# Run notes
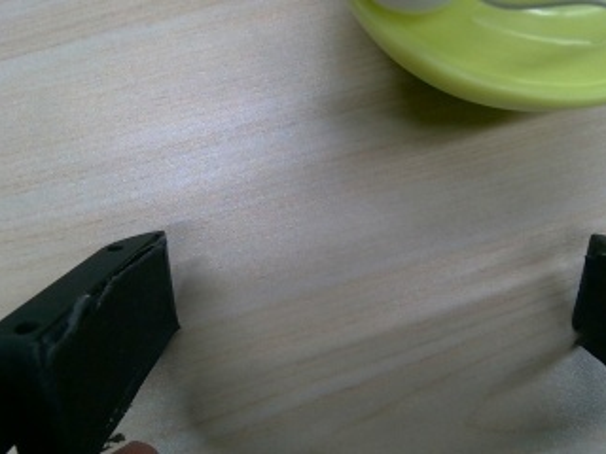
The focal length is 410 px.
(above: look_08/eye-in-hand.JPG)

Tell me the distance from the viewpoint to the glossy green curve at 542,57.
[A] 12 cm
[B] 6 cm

[B] 6 cm

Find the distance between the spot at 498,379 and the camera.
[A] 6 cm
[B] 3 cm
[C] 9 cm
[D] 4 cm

[C] 9 cm

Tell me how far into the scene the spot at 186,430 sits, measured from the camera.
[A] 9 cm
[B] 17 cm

[A] 9 cm

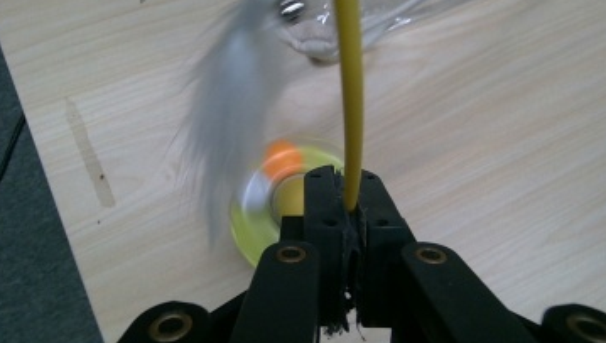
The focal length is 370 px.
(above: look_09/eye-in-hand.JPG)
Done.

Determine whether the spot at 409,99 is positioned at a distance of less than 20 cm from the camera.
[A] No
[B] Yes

[A] No

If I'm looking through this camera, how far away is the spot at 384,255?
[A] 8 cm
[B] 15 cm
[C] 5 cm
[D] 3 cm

[A] 8 cm

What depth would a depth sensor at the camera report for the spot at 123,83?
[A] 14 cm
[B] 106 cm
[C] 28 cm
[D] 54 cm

[C] 28 cm

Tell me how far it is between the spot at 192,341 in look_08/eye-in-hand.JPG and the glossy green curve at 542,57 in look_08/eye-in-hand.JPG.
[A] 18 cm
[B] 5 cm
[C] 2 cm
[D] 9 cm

[D] 9 cm

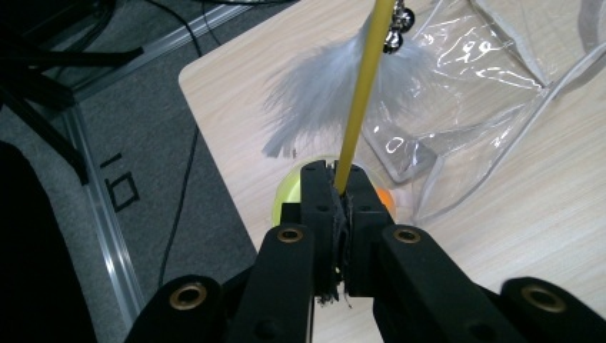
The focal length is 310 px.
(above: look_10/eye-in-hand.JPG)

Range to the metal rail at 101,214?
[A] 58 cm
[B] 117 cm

[B] 117 cm

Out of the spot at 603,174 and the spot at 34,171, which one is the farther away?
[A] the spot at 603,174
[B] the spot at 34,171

[B] the spot at 34,171

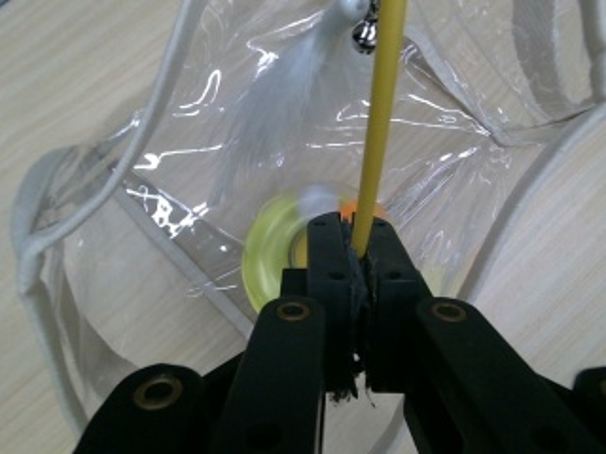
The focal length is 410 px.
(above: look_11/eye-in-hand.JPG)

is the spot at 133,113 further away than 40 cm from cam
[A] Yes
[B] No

[B] No

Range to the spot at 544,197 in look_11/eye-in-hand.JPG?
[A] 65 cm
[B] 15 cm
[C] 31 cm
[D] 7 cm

[C] 31 cm

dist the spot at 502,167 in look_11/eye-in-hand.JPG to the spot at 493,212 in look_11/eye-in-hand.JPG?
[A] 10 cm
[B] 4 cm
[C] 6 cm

[B] 4 cm

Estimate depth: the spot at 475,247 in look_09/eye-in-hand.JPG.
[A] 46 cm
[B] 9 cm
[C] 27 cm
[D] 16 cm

[C] 27 cm

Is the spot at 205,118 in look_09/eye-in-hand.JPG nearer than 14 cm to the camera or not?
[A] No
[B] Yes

[A] No

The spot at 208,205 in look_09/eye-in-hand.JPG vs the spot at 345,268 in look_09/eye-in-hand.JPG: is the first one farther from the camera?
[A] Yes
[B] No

[A] Yes

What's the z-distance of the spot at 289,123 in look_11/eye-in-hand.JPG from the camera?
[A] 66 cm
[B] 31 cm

[B] 31 cm

